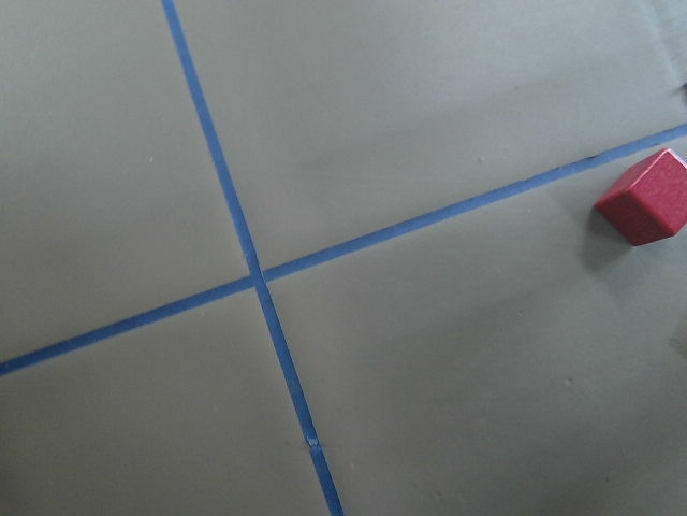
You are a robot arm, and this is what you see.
Depth reading at the spot at (x=79, y=162), in cm? 40.9cm.
Give me the direct distance from the spot at (x=115, y=231) to the spot at (x=79, y=162). [cm] 6.6cm.
How far from the spot at (x=424, y=235) is the spot at (x=204, y=71), in cm? 23.2cm.
How much is the distance from the spot at (x=523, y=122) to the spot at (x=574, y=411), in cm? 24.0cm.
the depth at the spot at (x=115, y=231), in cm? 40.3cm.
How far from the camera would you say the spot at (x=424, y=235) is, in cm? 40.9cm.
please estimate depth for the spot at (x=523, y=122)
[cm] 42.4cm.
